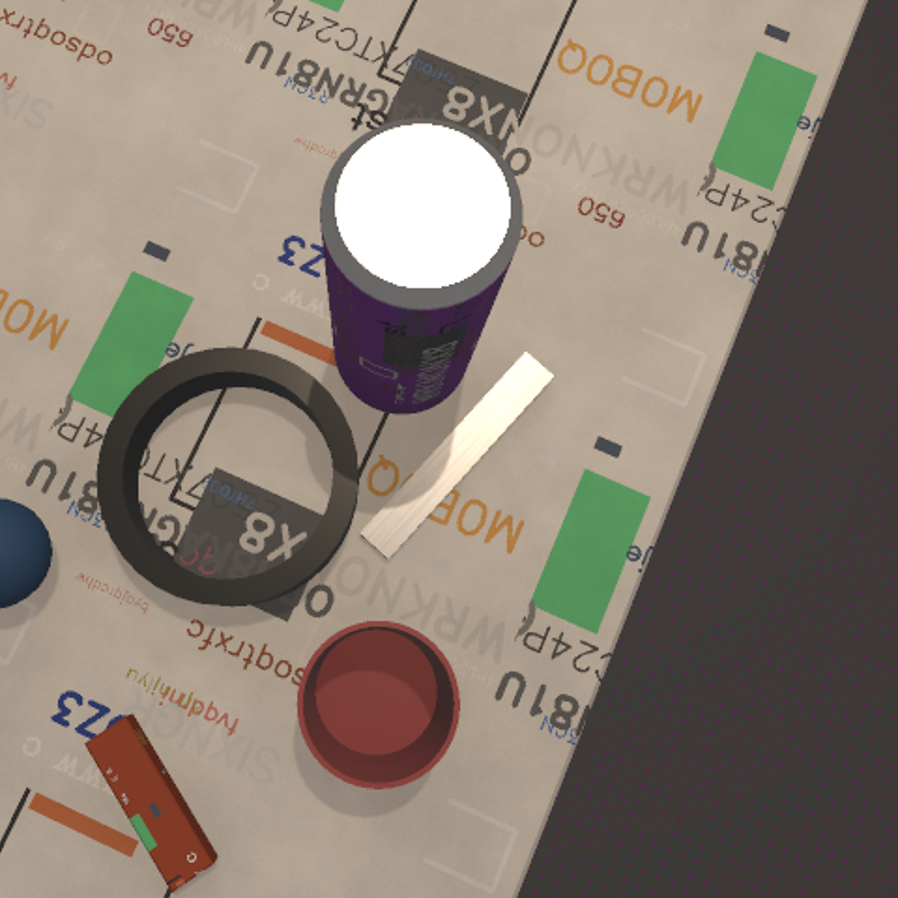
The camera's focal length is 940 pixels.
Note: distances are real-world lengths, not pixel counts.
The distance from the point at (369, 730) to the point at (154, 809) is 8.0 cm.
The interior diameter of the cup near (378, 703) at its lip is 4.8 cm.
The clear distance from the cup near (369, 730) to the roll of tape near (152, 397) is 2.3 cm.
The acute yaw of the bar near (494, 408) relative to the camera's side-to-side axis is 48°.
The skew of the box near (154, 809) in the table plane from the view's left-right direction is 56°.
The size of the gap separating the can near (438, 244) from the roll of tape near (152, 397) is 0.9 cm.
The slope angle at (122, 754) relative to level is 0°.
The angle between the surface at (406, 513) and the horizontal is 0°.
